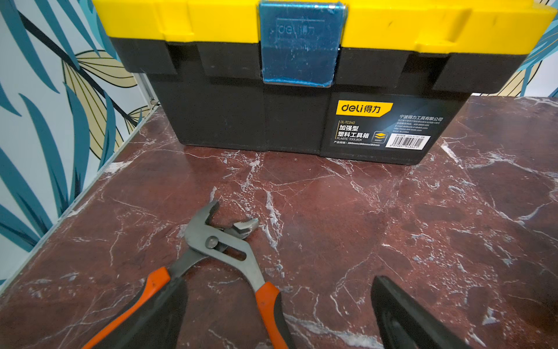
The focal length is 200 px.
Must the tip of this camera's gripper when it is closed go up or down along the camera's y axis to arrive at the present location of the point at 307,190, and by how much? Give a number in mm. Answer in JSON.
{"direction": "up", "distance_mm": 33}

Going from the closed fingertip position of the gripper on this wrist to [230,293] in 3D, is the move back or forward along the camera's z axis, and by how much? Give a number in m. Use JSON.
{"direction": "forward", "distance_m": 0.067}

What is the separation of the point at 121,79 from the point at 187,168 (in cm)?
25.1

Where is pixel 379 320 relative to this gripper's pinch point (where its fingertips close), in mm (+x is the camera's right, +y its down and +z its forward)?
(46, 12, -7)

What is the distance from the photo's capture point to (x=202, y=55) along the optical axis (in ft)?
0.576

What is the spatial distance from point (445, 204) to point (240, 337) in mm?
242

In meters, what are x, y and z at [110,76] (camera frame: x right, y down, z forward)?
(-0.288, -0.156, 0.334)

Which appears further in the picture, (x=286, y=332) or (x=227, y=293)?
(x=227, y=293)

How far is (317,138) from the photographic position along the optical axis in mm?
239

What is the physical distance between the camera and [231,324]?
14.9cm

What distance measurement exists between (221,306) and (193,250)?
0.050 meters

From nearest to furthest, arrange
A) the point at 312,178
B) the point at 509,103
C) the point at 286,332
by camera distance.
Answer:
the point at 286,332 → the point at 312,178 → the point at 509,103

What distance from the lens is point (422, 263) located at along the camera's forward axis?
0.178 meters

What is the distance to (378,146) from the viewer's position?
235 mm

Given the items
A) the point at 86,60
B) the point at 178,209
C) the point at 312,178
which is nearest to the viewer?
the point at 178,209

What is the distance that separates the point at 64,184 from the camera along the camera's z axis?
0.267m

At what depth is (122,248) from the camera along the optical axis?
18.7cm

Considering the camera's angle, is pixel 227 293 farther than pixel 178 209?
No

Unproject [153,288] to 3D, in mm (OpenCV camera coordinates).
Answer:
(-95, 82, 148)

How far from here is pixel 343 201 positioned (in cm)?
22.1

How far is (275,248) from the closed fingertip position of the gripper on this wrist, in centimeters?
9.3

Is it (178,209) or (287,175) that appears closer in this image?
(178,209)

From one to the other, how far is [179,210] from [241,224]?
7.6 cm

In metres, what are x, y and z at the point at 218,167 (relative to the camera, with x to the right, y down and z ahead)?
(-0.078, -0.008, 0.256)

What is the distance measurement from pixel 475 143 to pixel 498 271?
19.3 centimetres

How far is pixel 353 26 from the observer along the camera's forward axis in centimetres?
14.6

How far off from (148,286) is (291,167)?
18.1 cm
